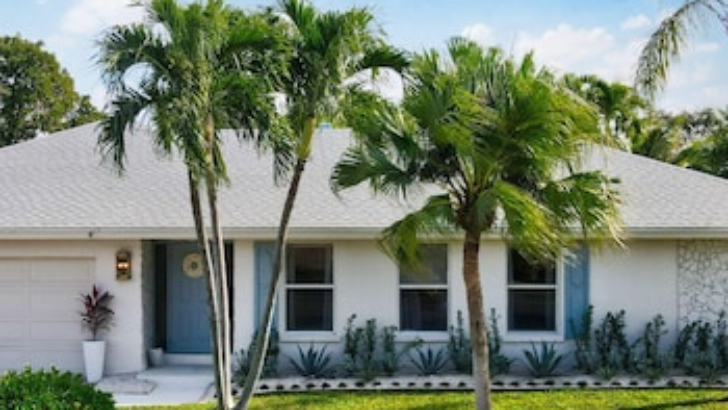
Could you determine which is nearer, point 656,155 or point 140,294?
point 140,294

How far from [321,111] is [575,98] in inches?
119

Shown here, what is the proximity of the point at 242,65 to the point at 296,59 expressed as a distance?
69cm

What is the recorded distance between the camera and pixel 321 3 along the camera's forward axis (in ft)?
36.8

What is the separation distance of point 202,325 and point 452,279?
14.4 feet

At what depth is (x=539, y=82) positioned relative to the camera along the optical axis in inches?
383

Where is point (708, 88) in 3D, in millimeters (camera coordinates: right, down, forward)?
(9397, -3159, 26024)

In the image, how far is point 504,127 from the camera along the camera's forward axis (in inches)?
384

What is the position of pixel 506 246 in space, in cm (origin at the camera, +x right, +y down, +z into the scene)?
(229, 68, 1491)

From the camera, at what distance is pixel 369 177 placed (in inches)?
410

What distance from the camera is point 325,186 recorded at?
15975mm

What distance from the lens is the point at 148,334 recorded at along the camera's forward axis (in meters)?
15.1

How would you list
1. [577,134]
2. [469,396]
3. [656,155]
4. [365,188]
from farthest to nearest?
[656,155] → [365,188] → [469,396] → [577,134]

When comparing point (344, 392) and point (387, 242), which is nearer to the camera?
point (387, 242)

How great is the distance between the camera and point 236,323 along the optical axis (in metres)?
14.3

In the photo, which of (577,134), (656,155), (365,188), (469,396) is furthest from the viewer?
(656,155)

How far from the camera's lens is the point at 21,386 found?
313 inches

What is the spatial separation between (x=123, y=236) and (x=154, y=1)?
14.6 feet

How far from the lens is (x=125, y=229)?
1386 cm

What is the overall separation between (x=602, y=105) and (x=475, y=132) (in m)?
17.6

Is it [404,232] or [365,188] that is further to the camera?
[365,188]

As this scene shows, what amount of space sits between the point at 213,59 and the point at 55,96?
1328 inches

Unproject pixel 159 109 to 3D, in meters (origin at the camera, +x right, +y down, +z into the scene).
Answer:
(-2.40, -1.12, 10.63)
